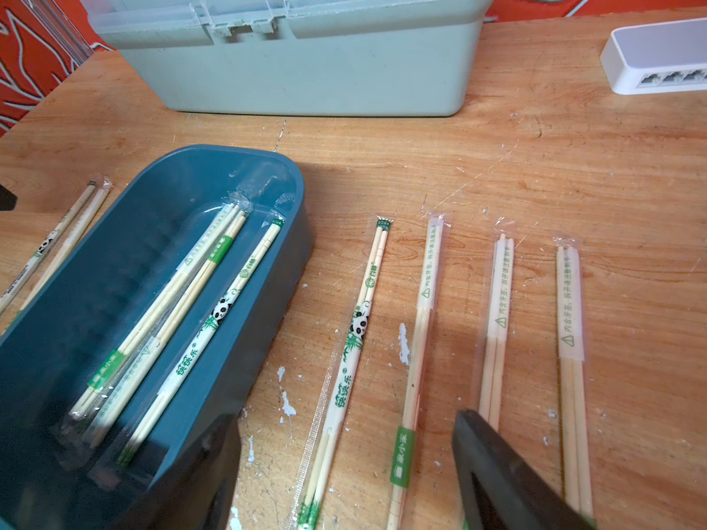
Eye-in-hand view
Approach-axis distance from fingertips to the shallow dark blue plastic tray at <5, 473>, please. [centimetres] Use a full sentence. In the gripper's forward direction, the gap from the tips to the shallow dark blue plastic tray at <5, 473> measures 3.8 cm.
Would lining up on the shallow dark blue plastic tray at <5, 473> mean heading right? No.
